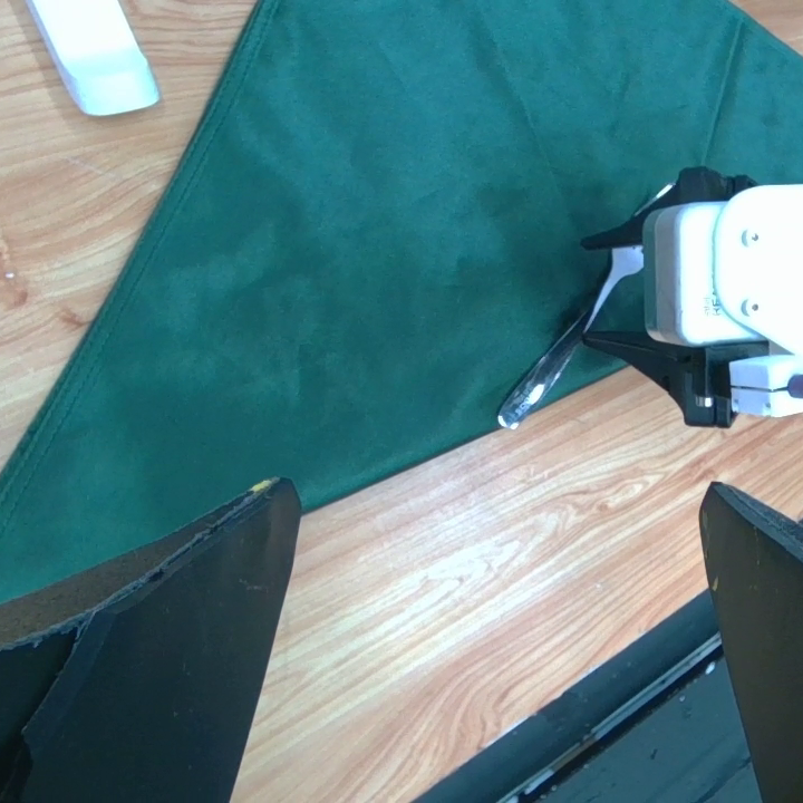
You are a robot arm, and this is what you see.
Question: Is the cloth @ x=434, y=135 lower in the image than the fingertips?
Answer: no

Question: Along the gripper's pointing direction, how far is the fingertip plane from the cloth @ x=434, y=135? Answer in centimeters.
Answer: 25.1 cm

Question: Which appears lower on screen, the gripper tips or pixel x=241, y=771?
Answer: pixel x=241, y=771

